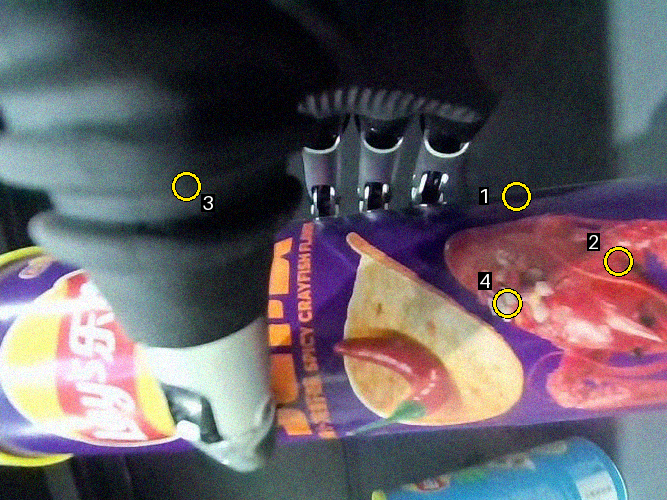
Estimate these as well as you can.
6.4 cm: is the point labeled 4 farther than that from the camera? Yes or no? Yes.
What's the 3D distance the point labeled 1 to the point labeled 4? 3.9 cm.
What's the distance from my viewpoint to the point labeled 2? 8.4 cm.
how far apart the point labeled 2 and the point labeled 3 10.6 cm.
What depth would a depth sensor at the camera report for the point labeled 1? 10.3 cm.
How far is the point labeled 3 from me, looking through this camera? 4.5 cm.
